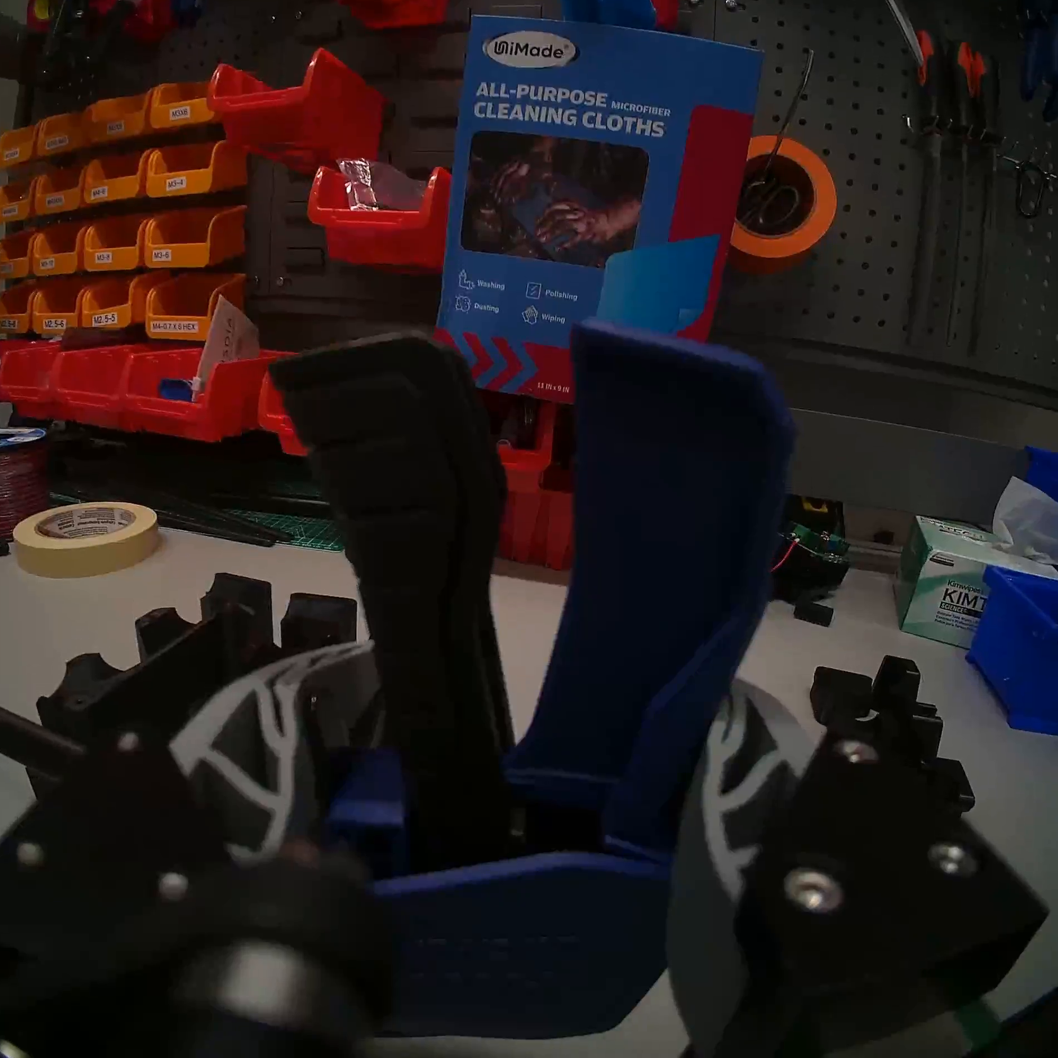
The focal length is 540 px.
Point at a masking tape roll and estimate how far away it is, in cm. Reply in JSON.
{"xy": [55, 553], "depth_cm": 36.9}
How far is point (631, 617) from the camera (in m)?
0.09
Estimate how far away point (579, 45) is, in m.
0.29
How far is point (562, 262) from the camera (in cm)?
33.6
